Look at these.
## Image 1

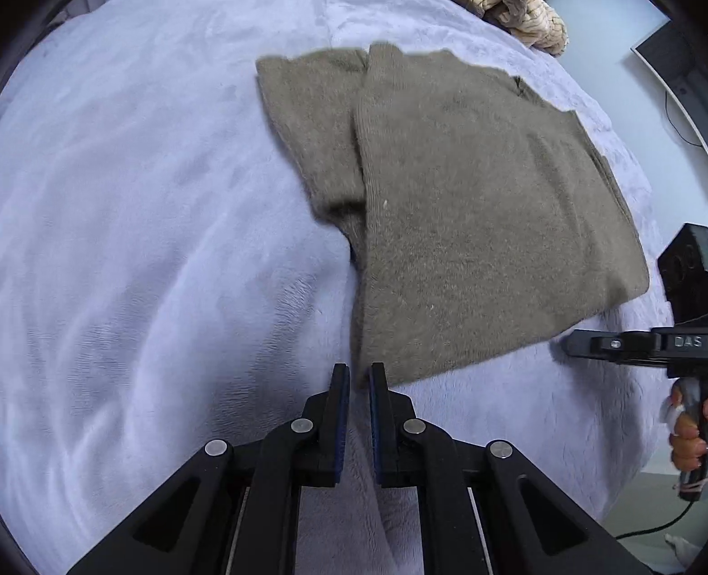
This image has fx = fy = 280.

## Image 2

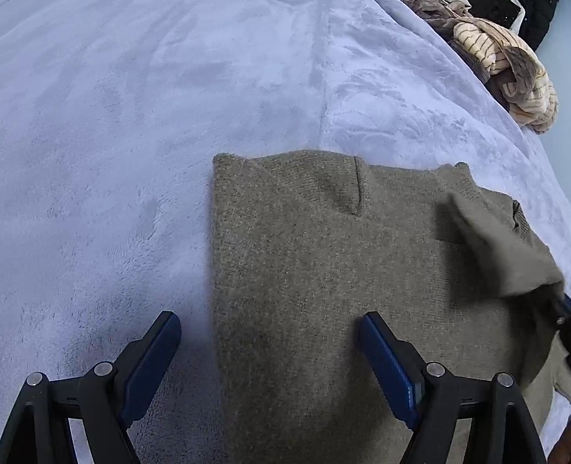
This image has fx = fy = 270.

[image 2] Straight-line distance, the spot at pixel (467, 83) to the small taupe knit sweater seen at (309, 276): 16 in.
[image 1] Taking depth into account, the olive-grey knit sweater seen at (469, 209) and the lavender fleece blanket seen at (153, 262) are 8 in apart.
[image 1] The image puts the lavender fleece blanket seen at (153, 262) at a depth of 5 in.
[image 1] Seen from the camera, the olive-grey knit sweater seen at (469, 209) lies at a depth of 7 in.
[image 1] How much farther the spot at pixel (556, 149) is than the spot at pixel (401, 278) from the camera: 4 in.
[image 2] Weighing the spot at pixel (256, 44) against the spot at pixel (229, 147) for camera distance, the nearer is the spot at pixel (229, 147).
